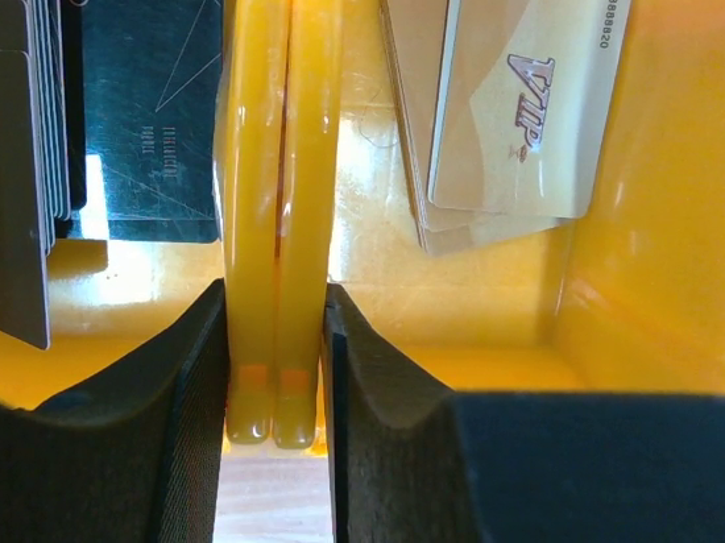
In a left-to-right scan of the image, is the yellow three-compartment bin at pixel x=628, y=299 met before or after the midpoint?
after
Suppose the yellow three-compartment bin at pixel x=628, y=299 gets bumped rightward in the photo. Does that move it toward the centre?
no
